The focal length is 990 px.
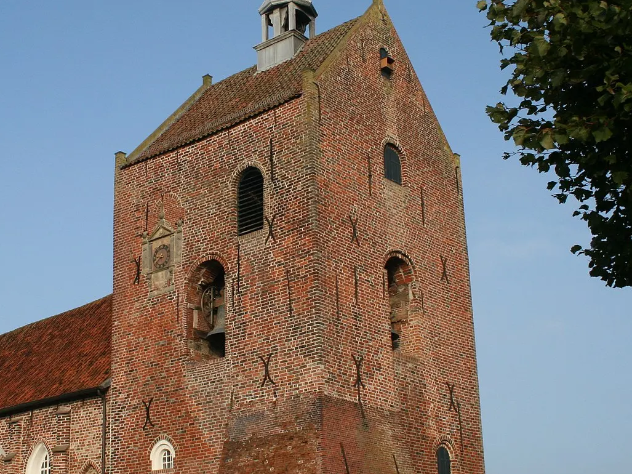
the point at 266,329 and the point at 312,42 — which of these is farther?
the point at 312,42

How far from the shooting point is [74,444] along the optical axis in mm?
25432

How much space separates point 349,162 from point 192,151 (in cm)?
430

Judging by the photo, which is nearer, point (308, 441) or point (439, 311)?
point (308, 441)

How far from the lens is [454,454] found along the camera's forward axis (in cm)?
2360

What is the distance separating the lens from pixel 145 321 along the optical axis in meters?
24.4

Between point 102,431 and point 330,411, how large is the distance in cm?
746

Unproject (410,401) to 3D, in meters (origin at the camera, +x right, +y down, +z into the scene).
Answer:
(2.13, 3.73, 22.74)

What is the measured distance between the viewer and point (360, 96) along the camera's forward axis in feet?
79.4

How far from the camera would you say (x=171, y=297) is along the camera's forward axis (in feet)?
78.6

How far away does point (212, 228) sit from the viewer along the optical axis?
23.6m

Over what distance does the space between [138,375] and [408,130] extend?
923 centimetres

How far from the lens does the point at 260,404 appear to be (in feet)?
69.1

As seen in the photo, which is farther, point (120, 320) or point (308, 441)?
point (120, 320)

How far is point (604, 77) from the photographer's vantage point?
1165cm

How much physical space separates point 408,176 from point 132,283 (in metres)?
7.55

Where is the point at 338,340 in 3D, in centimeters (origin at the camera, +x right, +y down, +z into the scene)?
(47, 219, 2102)

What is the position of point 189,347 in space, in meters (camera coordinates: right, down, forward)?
(-2.99, 2.61, 23.14)

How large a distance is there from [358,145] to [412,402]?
20.0ft

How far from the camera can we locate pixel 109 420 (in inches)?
964

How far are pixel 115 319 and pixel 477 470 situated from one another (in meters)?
9.73
